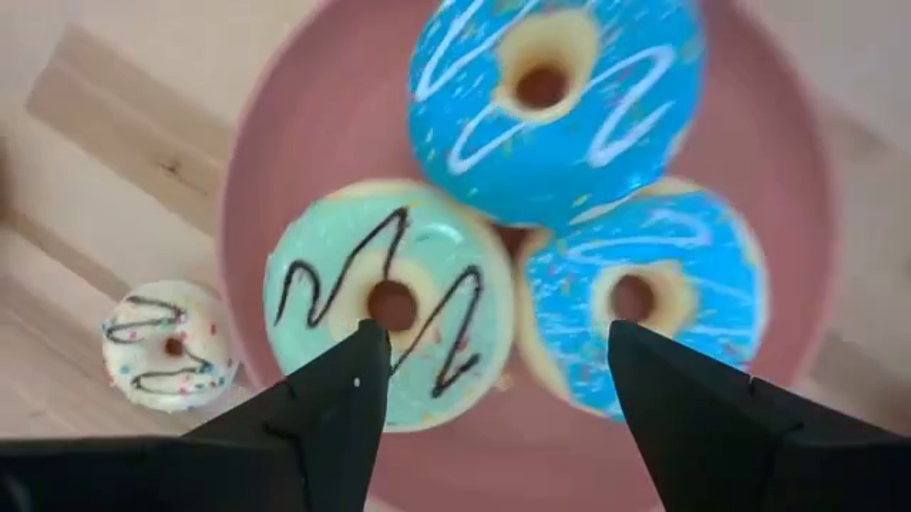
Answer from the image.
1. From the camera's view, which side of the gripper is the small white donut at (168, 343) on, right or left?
Left
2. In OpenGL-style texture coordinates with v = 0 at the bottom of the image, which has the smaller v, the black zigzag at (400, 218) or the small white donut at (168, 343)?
The small white donut
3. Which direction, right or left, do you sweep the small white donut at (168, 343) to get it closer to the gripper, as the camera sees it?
Right
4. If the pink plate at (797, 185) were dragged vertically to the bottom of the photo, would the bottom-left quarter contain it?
No
